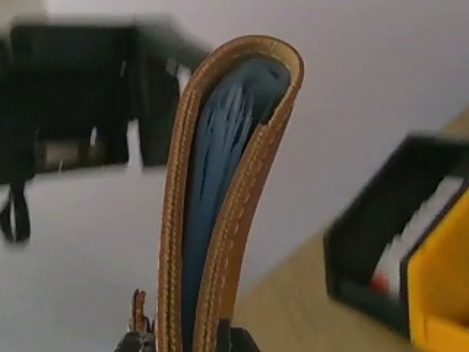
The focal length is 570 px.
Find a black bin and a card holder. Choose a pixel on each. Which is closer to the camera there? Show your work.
Black bin: pixel (422, 161), depth ≈ 57.6 cm
Card holder: pixel (237, 97), depth ≈ 9.9 cm
Compare the depths: 9.9 < 57.6
Closer: card holder
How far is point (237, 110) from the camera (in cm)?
9.9
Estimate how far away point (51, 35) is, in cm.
23.6
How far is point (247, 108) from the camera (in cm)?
9.9
